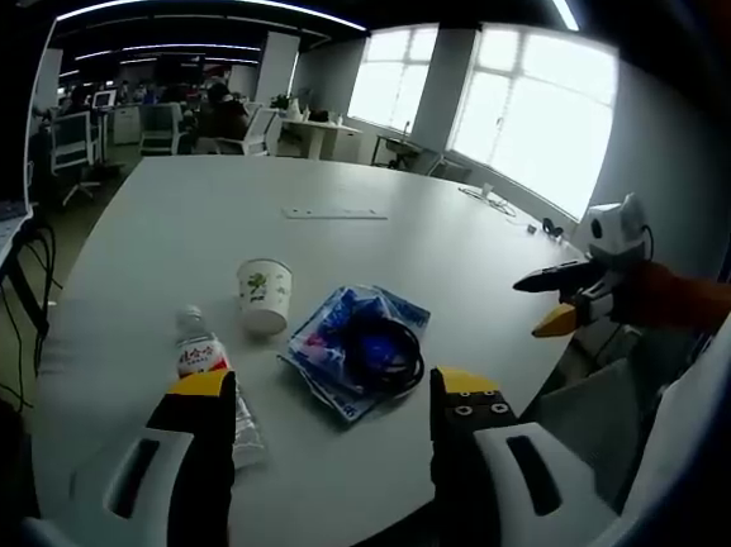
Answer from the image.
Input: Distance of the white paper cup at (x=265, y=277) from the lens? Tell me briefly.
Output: From the viewpoint of this photo, the white paper cup at (x=265, y=277) is 0.304 m away.
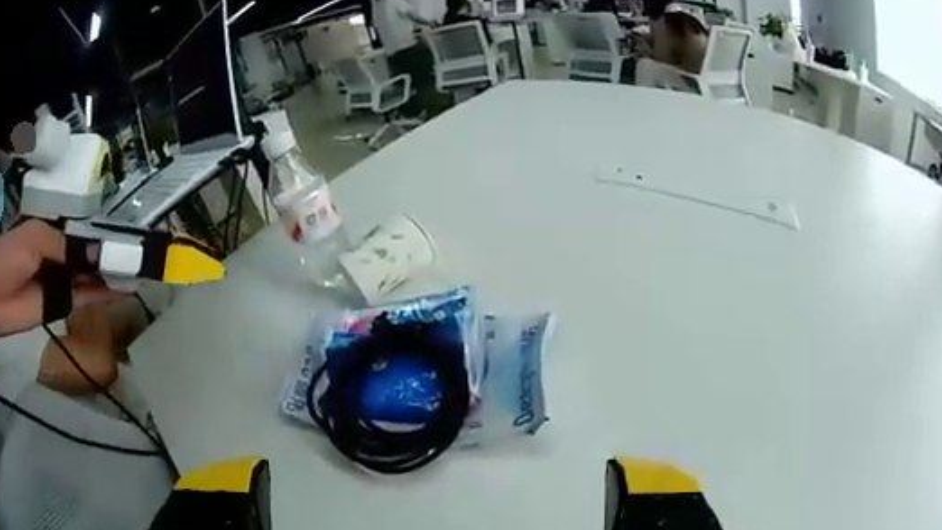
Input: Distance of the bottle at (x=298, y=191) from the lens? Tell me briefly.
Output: From the viewpoint of this photo, the bottle at (x=298, y=191) is 0.338 m away.
